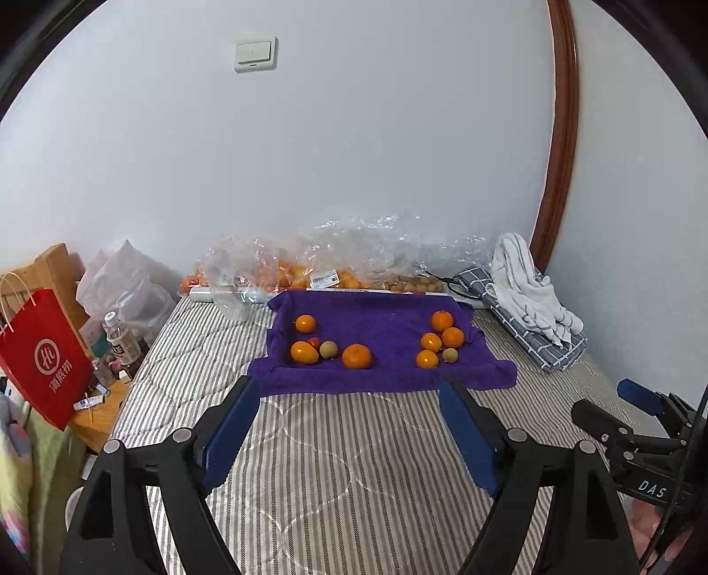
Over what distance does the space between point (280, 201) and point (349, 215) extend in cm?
16.0

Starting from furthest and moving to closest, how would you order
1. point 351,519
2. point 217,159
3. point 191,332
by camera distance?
1. point 217,159
2. point 191,332
3. point 351,519

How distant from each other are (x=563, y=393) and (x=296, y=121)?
29.01 inches

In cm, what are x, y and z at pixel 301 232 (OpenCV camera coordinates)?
(-11.2, -16.6, 59.5)

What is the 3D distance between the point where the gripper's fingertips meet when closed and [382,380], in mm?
232

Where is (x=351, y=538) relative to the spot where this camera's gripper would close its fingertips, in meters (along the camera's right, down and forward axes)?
(0.001, 0.188, 0.060)

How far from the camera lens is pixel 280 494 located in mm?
225

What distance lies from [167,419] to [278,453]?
160mm

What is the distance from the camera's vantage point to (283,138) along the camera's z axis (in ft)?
1.59

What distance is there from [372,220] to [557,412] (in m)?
0.52

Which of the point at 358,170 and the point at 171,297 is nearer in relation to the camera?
the point at 358,170

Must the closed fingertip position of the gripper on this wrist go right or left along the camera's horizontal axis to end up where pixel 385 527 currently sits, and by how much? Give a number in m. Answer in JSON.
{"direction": "right", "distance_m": 0.035}

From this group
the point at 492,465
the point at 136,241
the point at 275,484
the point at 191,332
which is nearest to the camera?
the point at 492,465

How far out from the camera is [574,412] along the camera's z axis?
132 mm

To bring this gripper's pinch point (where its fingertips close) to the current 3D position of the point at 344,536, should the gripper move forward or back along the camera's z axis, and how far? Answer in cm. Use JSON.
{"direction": "forward", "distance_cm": 6.2}

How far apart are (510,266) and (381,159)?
368mm

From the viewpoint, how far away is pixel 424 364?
38.2cm

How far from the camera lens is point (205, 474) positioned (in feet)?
0.20

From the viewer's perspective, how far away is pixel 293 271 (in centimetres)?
57.0

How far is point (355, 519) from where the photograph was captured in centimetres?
20.9

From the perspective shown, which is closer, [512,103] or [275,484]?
[275,484]

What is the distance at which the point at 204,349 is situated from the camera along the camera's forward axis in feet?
1.30

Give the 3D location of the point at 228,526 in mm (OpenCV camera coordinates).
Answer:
(-120, 216, 181)

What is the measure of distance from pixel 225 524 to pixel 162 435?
0.473 feet

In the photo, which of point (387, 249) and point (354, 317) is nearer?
point (354, 317)

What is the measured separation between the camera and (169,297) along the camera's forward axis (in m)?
0.59

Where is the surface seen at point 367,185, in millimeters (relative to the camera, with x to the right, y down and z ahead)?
(36, -269, 567)
